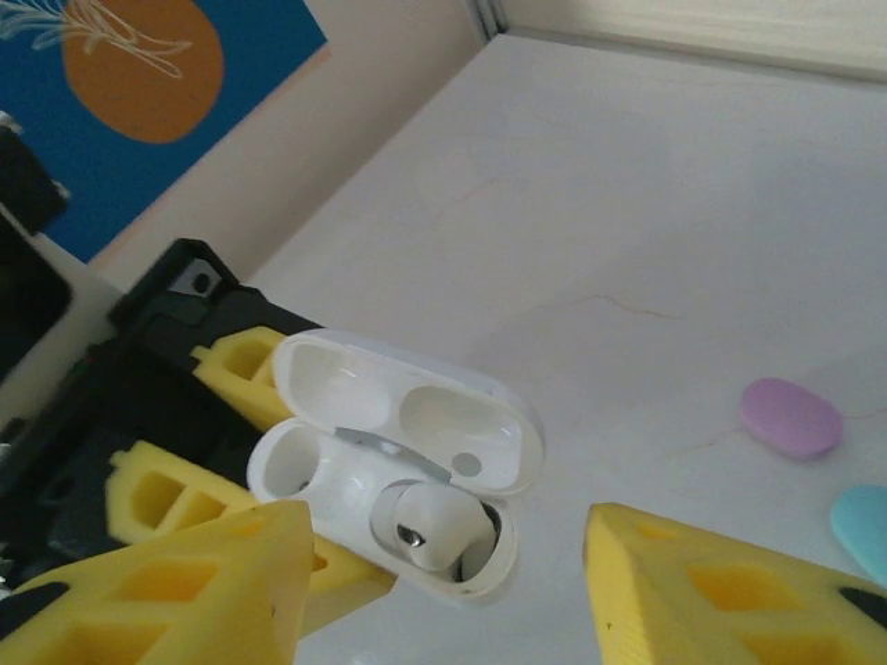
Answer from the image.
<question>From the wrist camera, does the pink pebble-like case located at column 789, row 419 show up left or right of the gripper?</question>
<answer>Right.</answer>
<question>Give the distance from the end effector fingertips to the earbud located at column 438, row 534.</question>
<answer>Approximately 0.003 m.</answer>
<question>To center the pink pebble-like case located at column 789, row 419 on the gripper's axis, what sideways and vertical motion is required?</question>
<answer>0.221 m to the right and 0.132 m down.</answer>
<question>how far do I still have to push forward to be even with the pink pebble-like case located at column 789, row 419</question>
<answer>Approximately 0.219 m.</answer>
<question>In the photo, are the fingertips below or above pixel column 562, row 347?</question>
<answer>Below.</answer>
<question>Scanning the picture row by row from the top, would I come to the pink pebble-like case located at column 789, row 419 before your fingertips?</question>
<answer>Yes.</answer>
